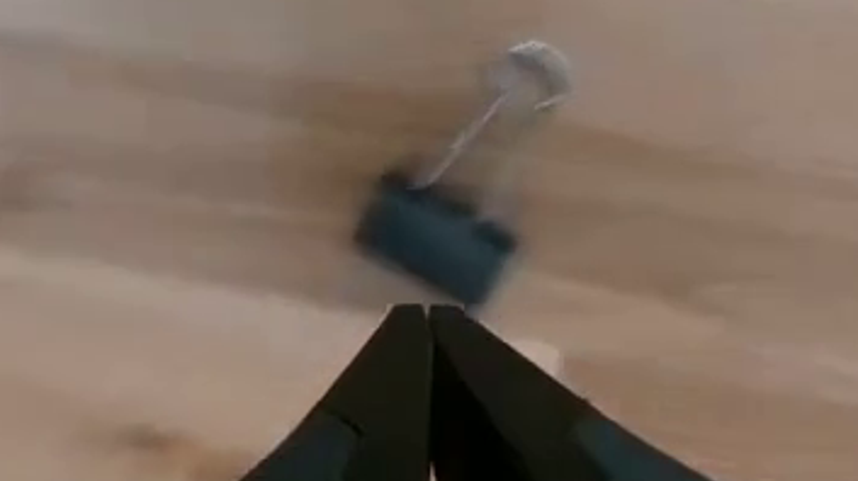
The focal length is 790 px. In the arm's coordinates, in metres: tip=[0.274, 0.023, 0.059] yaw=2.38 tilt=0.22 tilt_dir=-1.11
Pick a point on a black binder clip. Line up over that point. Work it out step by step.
Black binder clip: pixel (438, 236)
Going straight down, the gripper lands at: (475, 194)
Error right in the image ≈ -0.007 m
Error up in the image ≈ -0.008 m
Image right, in the arm's axes = (cos(yaw), sin(yaw)) = (cos(2.38), sin(2.38)) = (-0.724, 0.690)
Image up, in the arm's axes = (-sin(yaw), cos(yaw)) = (-0.690, -0.724)
Move = error right × image right + error up × image up = -0.007 × (-0.724, 0.690) + (-0.008) × (-0.690, -0.724) = (0.011, 0.001) m
Target = tip + move = (0.274, 0.023) + (0.011, 0.001) = (0.285, 0.024) m
Length of the move = √(0.011² + 0.001²) = 0.011 m
Lined up before the move (within 0.02 m)? 0.011 < 0.02, so yes
